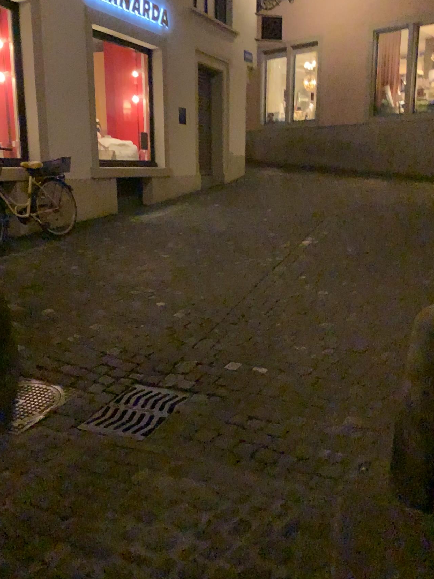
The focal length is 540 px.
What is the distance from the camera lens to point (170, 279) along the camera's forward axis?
4.85 meters

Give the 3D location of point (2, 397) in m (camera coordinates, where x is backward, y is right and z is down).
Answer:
(-2.98, -1.17, 0.59)

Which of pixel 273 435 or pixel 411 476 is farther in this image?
pixel 273 435

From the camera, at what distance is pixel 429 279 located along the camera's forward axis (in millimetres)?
4413

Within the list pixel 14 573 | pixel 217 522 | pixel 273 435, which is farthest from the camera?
pixel 273 435

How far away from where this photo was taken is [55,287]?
15.1ft

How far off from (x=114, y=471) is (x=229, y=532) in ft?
2.04

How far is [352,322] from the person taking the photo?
370 centimetres

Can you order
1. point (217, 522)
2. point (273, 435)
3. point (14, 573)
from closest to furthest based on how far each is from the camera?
point (14, 573)
point (217, 522)
point (273, 435)

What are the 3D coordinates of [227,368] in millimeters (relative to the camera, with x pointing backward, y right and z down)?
(-3197, 60, 466)

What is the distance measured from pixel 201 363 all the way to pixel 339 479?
1346mm

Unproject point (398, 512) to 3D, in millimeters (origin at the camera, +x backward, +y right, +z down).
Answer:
(-1860, 616, 756)

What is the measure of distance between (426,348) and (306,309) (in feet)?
7.17

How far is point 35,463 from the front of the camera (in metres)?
2.36

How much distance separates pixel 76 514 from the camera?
6.60ft

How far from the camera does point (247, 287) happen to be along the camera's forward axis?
462 centimetres

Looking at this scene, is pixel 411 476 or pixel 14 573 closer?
pixel 14 573

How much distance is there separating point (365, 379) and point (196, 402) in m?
0.91

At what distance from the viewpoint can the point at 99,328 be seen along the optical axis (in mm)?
3827

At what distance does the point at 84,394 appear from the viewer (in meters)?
2.99

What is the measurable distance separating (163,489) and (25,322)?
218 centimetres

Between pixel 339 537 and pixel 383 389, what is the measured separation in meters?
1.13

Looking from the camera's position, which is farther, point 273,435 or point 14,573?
point 273,435
